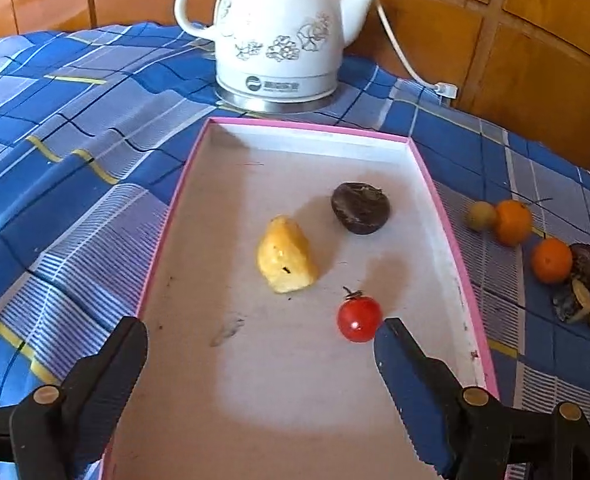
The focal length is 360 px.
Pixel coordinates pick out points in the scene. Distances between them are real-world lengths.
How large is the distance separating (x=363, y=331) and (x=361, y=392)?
0.111 feet

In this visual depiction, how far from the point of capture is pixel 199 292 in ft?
0.70

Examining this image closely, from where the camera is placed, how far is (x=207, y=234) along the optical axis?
0.25m

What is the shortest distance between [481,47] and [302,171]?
0.36m

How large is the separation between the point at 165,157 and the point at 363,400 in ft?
0.81

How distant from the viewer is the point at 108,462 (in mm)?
118

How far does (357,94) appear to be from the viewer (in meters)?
0.44

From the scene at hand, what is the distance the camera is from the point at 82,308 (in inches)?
7.19

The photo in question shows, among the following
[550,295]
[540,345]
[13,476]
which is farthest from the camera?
[550,295]

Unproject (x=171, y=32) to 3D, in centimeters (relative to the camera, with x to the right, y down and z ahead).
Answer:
(-21.8, -37.9, 55.1)

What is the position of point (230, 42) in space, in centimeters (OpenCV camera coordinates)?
(-6.4, -20.8, 33.5)

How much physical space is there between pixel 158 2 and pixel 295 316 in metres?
0.64

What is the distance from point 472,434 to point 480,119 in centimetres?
50.3

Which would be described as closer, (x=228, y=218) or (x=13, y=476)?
(x=13, y=476)

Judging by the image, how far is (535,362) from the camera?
0.683ft

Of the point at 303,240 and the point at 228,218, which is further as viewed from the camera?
the point at 228,218

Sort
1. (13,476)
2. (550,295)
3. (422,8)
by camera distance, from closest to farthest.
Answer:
(13,476) → (550,295) → (422,8)

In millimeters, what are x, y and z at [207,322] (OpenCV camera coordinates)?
(-50, 48, 201)

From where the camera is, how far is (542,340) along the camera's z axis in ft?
0.73

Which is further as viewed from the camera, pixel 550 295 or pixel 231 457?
pixel 550 295

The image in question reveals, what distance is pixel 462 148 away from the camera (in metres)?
0.38

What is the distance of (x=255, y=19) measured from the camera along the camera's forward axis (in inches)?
12.24

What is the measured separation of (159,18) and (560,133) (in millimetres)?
735
